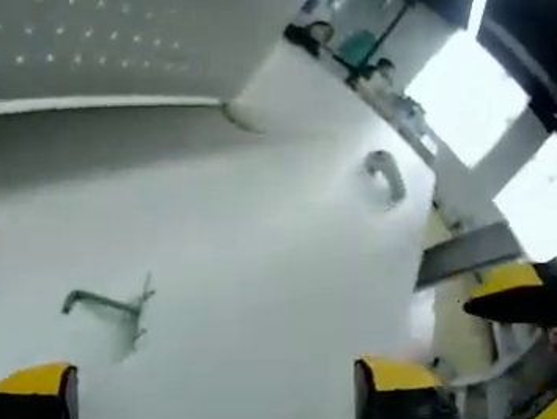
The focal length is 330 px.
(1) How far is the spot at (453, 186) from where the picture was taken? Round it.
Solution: Approx. 482 cm
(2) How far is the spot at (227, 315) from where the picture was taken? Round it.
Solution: Approx. 21 cm
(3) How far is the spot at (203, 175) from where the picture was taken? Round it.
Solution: Approx. 31 cm
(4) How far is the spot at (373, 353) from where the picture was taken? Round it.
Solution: Approx. 29 cm
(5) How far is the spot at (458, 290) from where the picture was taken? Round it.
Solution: Approx. 339 cm
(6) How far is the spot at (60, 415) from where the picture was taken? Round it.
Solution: Approx. 6 cm
